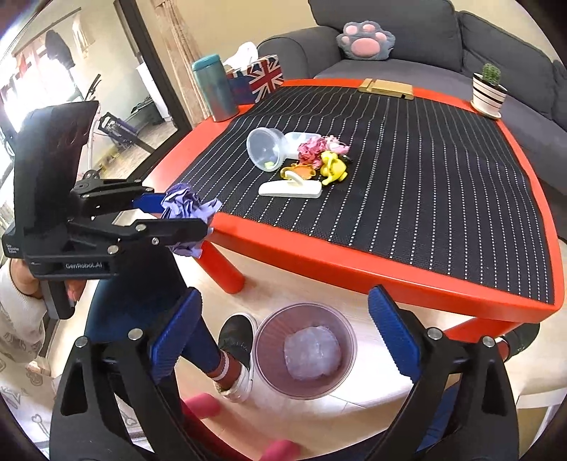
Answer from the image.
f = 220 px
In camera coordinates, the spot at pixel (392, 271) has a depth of 17.2cm.
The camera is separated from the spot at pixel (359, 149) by 27.6cm.
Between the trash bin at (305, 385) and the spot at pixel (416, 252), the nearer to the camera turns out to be the spot at pixel (416, 252).
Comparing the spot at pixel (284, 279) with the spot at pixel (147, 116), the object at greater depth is the spot at pixel (147, 116).
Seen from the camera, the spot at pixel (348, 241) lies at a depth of 19.8cm.
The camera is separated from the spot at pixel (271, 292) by 68.9cm.
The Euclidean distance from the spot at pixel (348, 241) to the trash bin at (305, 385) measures 43.4cm.
